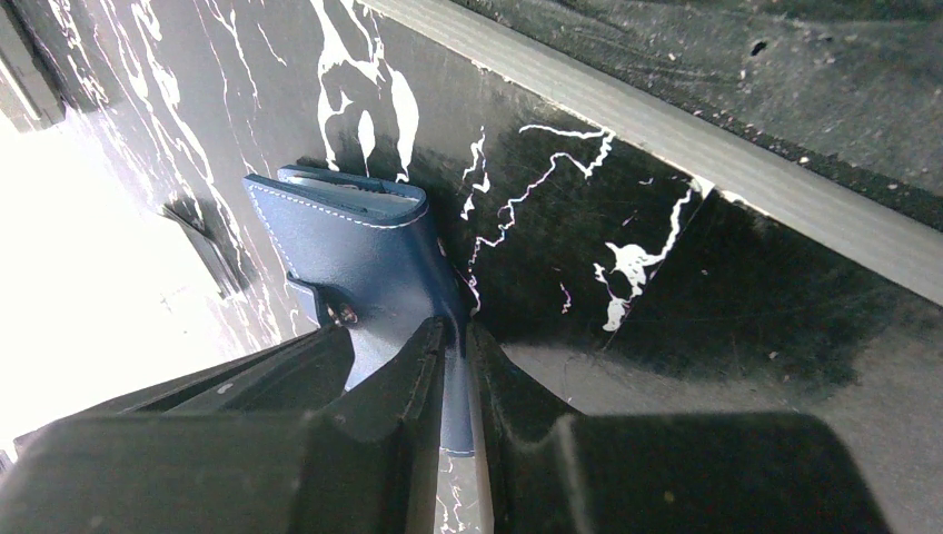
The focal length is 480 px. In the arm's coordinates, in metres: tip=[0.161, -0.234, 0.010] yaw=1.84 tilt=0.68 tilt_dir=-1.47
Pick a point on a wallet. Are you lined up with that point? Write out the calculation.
Wallet: at (348, 223)
Going straight down, the gripper lands at: (463, 321)
Gap right in the picture ≈ -0.028 m
Gap up in the picture ≈ 0.036 m
Picture right, in the arm's axes = (cos(yaw), sin(yaw)) = (cos(1.84), sin(1.84)) = (-0.266, 0.964)
Picture up, in the arm's axes = (-sin(yaw), cos(yaw)) = (-0.964, -0.266)
Move = gap right · picture right + gap up · picture up = -0.028 · (-0.266, 0.964) + 0.036 · (-0.964, -0.266) = (-0.027, -0.037) m
New position = tip + move = (0.161, -0.234) + (-0.027, -0.037) = (0.134, -0.271) m
Distance to move = √((-0.027)² + (-0.037)²) = 0.046 m
Lined up (within 0.02 m)? 0.046 ≥ 0.02, so no
